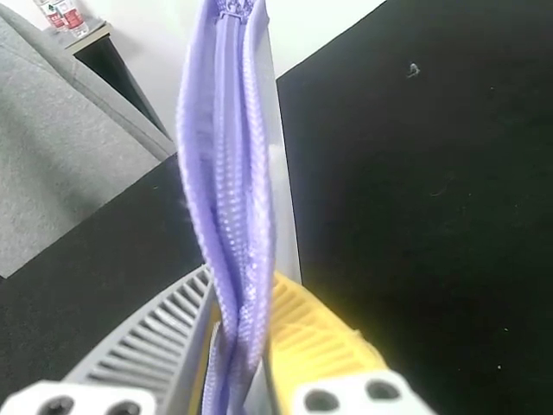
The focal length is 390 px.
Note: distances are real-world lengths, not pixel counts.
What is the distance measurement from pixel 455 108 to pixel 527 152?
81 mm

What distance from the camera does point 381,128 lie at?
1.243 ft

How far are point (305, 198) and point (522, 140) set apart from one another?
17.7cm

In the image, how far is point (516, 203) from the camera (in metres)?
0.274

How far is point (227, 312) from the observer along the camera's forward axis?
109 mm

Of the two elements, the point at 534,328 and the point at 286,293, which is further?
the point at 534,328

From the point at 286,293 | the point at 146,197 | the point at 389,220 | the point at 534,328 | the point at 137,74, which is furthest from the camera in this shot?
the point at 137,74

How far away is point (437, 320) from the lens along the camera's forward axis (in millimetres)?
240

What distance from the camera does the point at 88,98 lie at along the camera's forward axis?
0.671m

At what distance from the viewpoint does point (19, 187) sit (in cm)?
61.3

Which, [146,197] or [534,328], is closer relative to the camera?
[534,328]

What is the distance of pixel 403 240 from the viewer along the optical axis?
287 millimetres

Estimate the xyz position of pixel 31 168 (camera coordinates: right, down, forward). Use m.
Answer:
(-0.376, -0.055, 0.630)

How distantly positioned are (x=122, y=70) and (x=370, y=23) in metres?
1.580

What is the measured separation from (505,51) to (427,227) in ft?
0.744

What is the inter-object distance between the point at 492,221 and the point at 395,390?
23.6cm

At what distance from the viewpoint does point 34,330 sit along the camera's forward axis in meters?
0.373

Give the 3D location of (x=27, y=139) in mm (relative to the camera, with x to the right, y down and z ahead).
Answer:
(-377, -99, 620)

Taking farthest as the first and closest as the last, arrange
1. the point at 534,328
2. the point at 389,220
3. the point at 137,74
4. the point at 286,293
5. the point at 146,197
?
the point at 137,74, the point at 146,197, the point at 389,220, the point at 534,328, the point at 286,293

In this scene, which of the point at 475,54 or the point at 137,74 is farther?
the point at 137,74

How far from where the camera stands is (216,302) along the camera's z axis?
11.3 centimetres

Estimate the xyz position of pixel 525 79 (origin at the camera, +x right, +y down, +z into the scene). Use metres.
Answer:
(0.231, -0.110, 0.351)

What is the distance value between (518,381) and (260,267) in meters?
0.183
